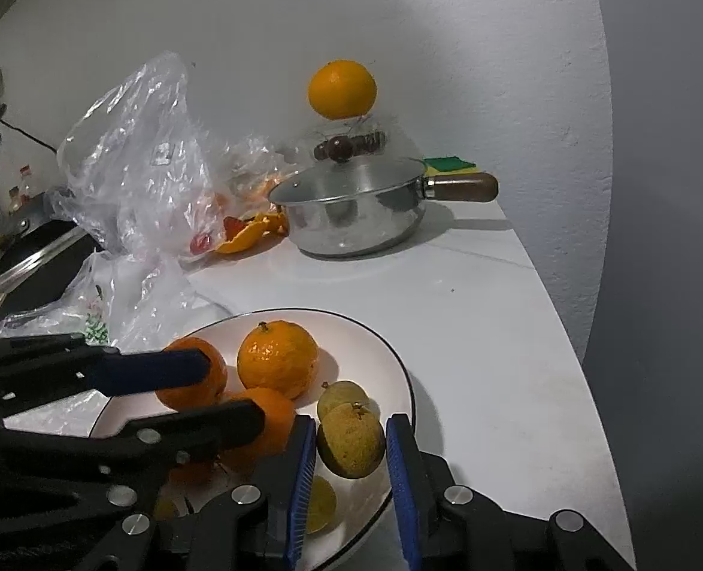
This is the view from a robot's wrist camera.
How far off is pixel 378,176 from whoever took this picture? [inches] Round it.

15 in

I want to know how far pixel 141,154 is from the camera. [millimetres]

387 mm

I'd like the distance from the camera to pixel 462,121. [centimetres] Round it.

55 cm

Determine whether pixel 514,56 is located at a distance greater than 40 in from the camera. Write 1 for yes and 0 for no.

0

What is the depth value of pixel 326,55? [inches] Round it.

21 in

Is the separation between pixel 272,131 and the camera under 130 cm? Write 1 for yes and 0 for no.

1

